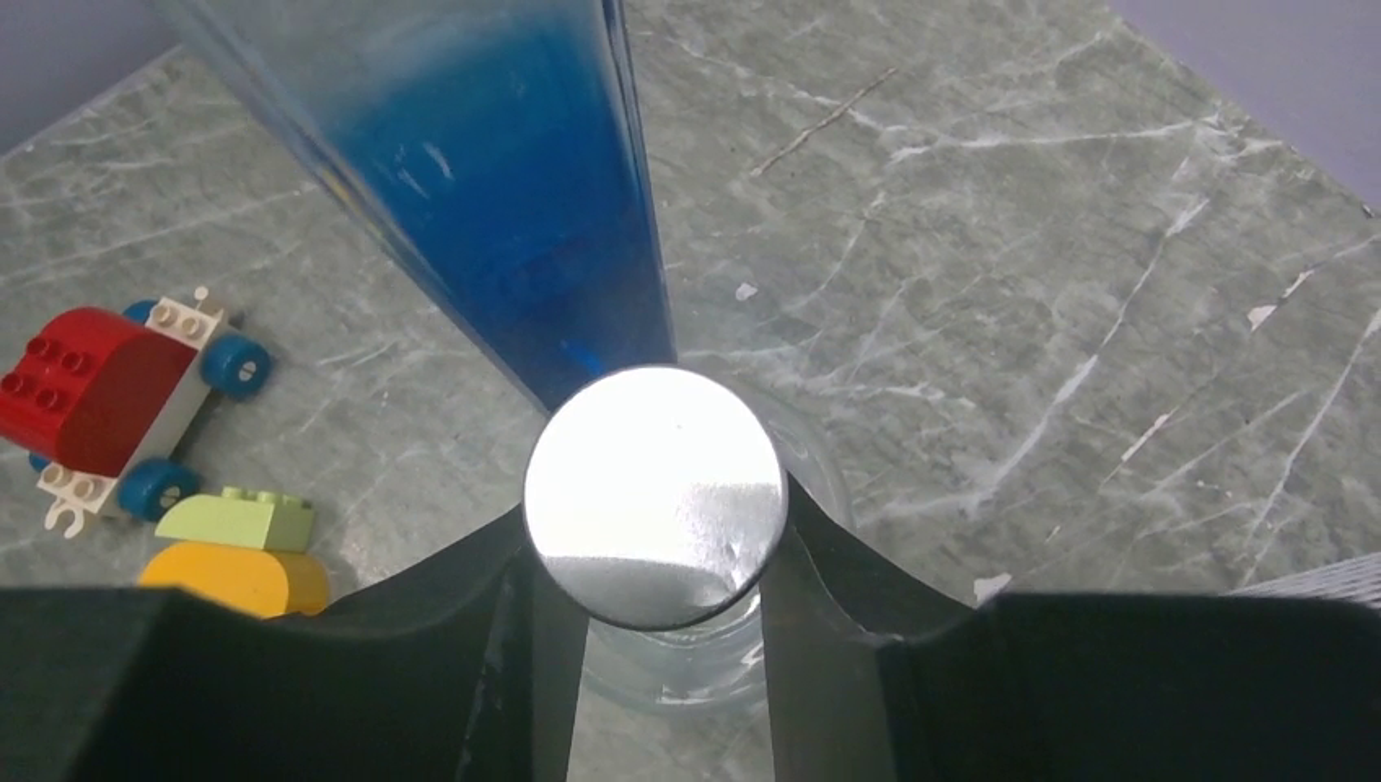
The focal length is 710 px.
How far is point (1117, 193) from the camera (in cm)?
36.4
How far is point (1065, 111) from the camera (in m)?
0.38
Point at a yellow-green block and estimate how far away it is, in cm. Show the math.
Pixel: (251, 520)
Edges: (232, 544), (239, 489)
Apparent span = sqrt((239 - 232)^2 + (544 - 489)^2) = 55 px
Real span: about 2.4 cm
Distance = focal length * real span / apparent span = 710 * 2.4 / 55 = 31.0 cm
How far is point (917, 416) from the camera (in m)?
0.33
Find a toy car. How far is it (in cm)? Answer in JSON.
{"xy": [113, 378], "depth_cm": 28.4}
